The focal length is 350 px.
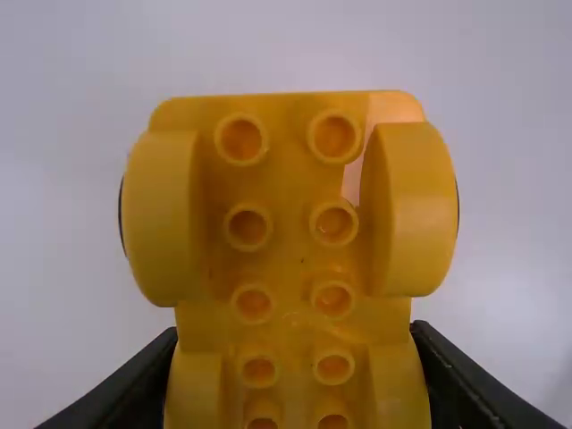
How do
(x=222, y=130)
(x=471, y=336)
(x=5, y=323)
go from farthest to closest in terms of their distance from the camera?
(x=471, y=336) → (x=5, y=323) → (x=222, y=130)

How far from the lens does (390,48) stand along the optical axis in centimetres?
17.6

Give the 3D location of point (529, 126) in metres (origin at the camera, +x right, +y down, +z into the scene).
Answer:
(0.130, -0.051, 0.191)

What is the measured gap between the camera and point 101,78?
167 millimetres

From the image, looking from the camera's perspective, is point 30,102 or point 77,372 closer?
point 30,102

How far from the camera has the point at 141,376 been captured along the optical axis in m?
0.07

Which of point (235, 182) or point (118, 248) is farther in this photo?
point (118, 248)

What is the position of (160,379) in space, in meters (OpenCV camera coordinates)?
(-0.029, 0.035, 0.075)

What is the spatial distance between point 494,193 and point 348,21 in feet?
0.41

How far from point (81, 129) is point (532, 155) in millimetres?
241

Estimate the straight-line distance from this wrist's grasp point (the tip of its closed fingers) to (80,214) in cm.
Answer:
14.7

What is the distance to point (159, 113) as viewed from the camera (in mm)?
65

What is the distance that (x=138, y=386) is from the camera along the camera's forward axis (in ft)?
0.22

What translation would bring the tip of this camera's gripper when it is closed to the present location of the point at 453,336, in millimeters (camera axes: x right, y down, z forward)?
(100, 40, 124)

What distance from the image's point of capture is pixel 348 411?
3.04 inches

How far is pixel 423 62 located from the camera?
17.8cm

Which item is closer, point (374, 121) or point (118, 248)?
point (374, 121)

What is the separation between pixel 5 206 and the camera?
17.8 centimetres

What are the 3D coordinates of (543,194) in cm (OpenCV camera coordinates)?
(14.6, -1.4, 20.1)

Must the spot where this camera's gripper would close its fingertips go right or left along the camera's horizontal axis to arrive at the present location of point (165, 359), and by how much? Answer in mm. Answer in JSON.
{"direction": "left", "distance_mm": 29}

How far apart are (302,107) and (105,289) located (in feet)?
0.58

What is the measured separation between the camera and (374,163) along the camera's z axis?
6.3 cm

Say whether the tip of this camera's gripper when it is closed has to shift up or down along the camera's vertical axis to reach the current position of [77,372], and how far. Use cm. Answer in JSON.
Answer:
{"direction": "down", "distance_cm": 5.6}

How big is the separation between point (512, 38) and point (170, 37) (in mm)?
173

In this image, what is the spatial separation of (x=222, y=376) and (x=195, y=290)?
0.074ft

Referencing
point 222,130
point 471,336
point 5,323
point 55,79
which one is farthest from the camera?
point 471,336
